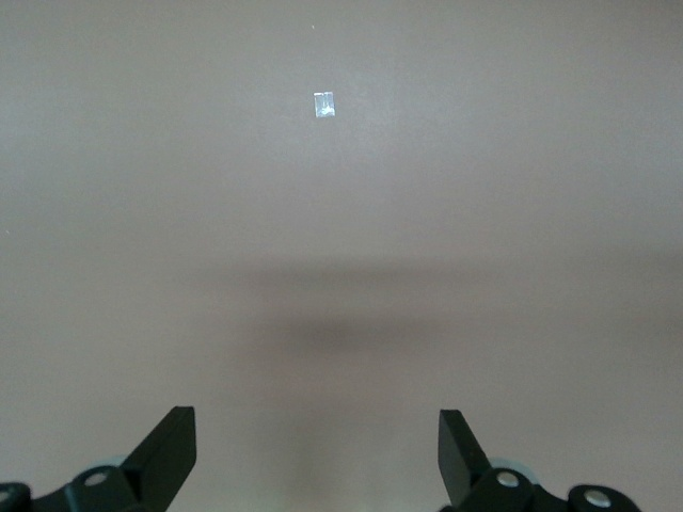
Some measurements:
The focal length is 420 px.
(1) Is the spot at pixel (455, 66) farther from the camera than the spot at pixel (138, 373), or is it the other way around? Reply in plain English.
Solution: Of the spot at pixel (455, 66) and the spot at pixel (138, 373), the one with the larger depth is the spot at pixel (138, 373).
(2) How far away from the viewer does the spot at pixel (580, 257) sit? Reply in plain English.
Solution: The spot at pixel (580, 257) is at a depth of 55.6 cm.
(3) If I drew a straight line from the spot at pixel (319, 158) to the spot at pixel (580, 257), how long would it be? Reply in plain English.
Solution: The spot at pixel (319, 158) and the spot at pixel (580, 257) sit about 37.5 cm from each other.
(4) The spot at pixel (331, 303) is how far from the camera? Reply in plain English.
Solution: Seen from the camera, the spot at pixel (331, 303) lies at a depth of 58.3 cm.
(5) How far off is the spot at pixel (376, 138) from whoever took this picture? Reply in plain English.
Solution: The camera sees the spot at pixel (376, 138) at a depth of 53.4 cm.
